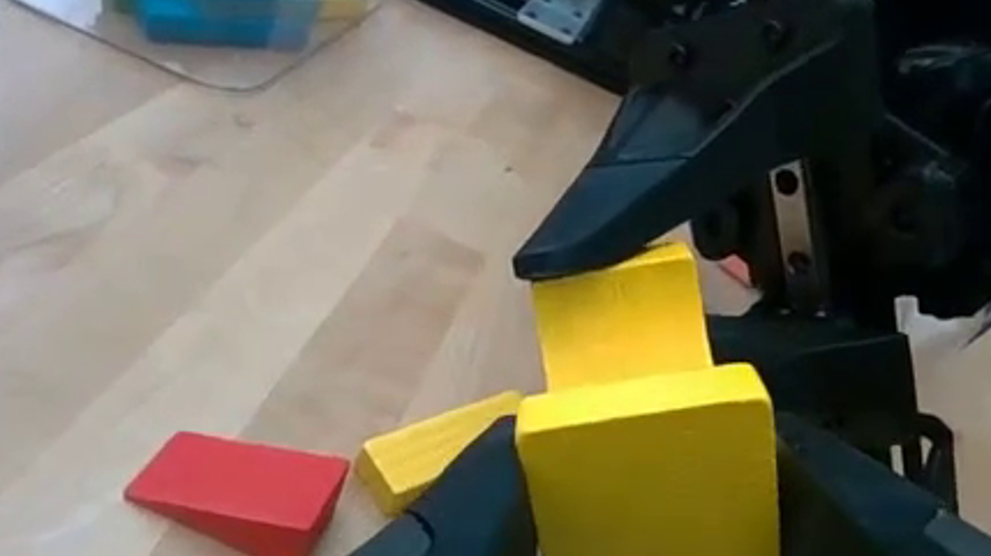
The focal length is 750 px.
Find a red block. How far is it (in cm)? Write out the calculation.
Pixel: (248, 494)
Edge pixels: (214, 536), (256, 443)
Span in pixels = √((256 - 214)² + (536 - 443)²) = 102 px
True span ≈ 3.1 cm
Depth = focal length · true span / span in pixels = 750 · 3.1 / 102 = 22.8 cm
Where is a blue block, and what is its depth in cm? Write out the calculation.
Pixel: (172, 17)
Edge pixels: (137, 12), (308, 40)
Span in pixels = √((308 - 137)² + (40 - 12)²) = 173 px
True span ≈ 9.6 cm
Depth = focal length · true span / span in pixels = 750 · 9.6 / 173 = 41.6 cm
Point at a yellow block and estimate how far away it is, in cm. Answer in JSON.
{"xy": [643, 451], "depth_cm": 8.6}
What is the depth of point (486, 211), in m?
0.423
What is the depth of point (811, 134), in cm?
14.8
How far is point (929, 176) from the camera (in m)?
0.160
